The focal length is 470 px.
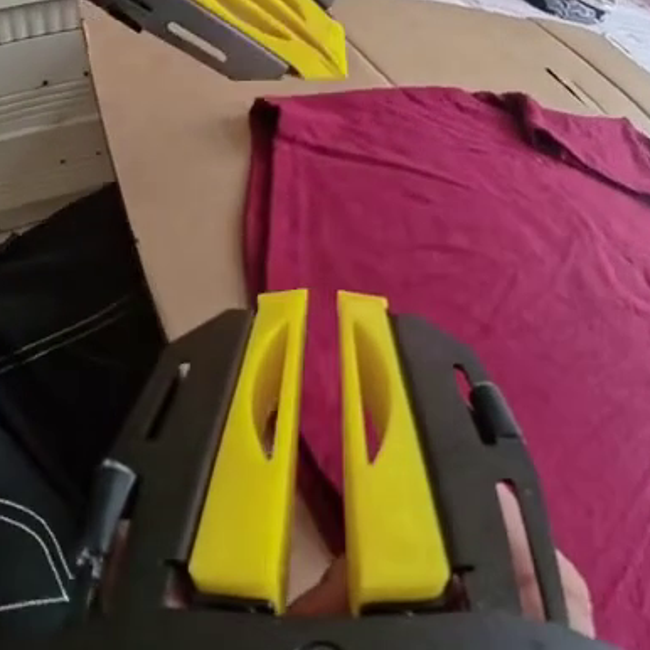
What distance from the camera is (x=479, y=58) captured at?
0.57 meters

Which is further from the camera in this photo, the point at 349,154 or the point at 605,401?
the point at 349,154

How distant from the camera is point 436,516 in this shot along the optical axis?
2.72 inches

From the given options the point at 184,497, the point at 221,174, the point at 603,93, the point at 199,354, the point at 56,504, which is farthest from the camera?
the point at 603,93

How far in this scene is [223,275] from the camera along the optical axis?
284 millimetres

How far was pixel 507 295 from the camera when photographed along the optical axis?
0.32 metres

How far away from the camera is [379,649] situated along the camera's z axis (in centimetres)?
4.8

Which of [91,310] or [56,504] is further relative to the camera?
[91,310]

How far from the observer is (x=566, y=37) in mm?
790

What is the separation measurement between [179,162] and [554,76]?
2.014 feet

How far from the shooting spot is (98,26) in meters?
0.41

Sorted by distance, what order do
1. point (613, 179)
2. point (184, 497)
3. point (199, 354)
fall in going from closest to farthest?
point (184, 497)
point (199, 354)
point (613, 179)

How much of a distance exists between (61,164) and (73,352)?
2.992ft

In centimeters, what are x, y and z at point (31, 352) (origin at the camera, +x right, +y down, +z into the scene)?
(-20.0, 2.1, 28.4)

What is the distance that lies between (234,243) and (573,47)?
874 mm

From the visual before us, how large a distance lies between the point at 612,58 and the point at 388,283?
95.4cm

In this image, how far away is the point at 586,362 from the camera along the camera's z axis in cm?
30.4

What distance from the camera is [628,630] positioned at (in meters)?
0.21

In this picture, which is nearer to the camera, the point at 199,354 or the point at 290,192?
the point at 199,354

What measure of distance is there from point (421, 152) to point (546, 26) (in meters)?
0.73

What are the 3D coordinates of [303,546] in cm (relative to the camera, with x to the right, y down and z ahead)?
(-1.0, 10.9, 22.0)

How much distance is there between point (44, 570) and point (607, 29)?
1577mm

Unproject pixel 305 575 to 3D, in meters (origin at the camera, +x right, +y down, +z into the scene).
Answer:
(-0.009, 0.121, 0.212)
